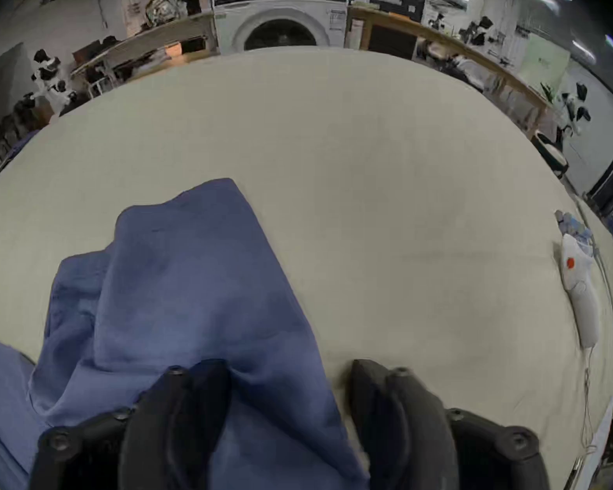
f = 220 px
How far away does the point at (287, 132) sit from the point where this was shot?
Approx. 9.5 in
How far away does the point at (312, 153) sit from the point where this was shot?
Approx. 9.0 in
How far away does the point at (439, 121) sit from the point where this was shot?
Approx. 10.6 in
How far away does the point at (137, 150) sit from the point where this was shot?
Approx. 9.0 in
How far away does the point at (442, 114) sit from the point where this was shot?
Approx. 11.0 in
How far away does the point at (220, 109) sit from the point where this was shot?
Approx. 10.1 in
